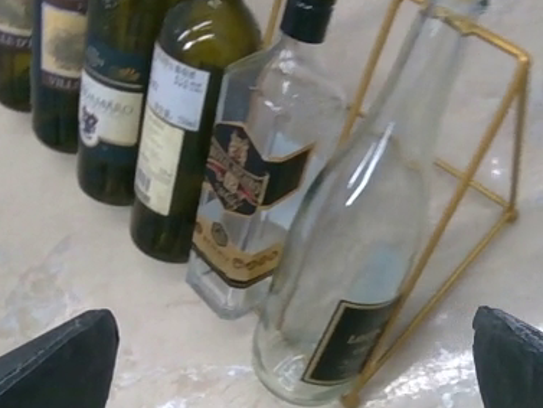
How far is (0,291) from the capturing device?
2.032 feet

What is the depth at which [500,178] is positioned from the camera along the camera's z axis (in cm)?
50.5

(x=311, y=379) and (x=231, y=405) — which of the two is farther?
(x=231, y=405)

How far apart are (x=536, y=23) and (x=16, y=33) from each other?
472 mm

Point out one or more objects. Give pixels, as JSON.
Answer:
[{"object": "gold wire rack", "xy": [519, 123]}, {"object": "clear wine bottle", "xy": [365, 238]}]

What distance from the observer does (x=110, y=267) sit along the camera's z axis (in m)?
0.590

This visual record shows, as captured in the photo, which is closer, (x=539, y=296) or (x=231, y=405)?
(x=539, y=296)

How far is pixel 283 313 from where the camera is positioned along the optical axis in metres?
0.415

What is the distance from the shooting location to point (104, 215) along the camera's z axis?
2.023ft

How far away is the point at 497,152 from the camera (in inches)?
20.26

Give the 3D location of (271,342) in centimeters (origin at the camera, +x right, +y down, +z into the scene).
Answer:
(0.0, 9.7, 43.1)

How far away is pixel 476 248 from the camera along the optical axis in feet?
1.580

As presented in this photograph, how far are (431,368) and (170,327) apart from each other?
8.88 inches

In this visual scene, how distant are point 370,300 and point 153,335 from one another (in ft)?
0.802

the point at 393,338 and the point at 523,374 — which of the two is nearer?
the point at 523,374

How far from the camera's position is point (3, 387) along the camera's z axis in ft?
0.322

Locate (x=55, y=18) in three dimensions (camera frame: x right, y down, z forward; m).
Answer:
(-0.178, -0.152, 0.532)

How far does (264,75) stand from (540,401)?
12.17 inches
